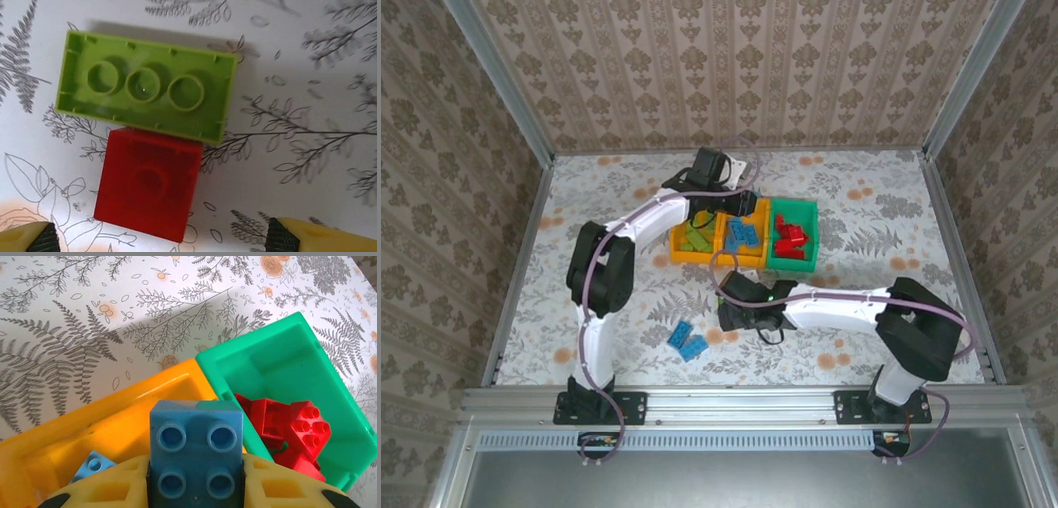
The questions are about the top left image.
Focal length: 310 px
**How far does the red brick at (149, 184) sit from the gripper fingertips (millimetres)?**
17 millimetres

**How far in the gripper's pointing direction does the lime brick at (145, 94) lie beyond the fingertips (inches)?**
1.6 inches

